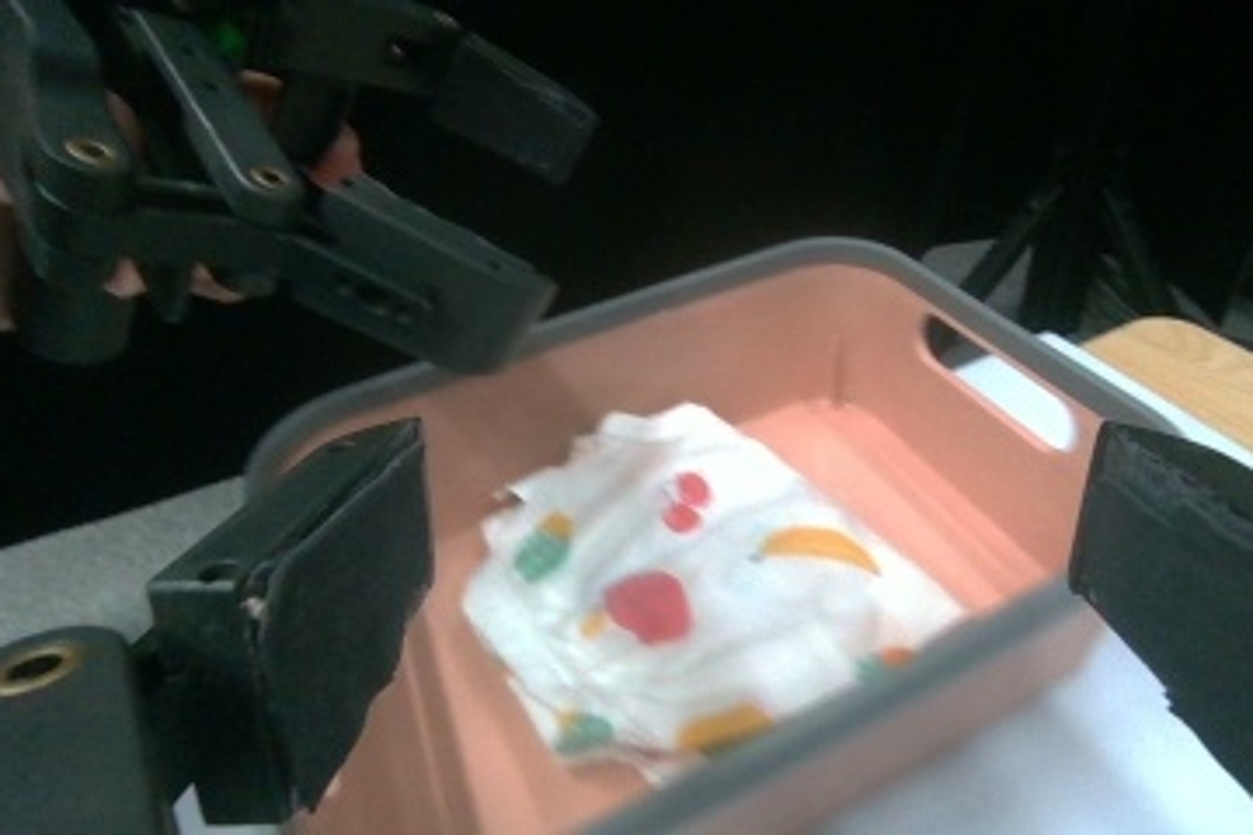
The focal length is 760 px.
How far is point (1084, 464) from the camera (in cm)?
26.1
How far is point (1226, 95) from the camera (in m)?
1.053
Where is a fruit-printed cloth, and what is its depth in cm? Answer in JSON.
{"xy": [687, 600], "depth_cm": 27.7}
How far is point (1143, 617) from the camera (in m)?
0.079
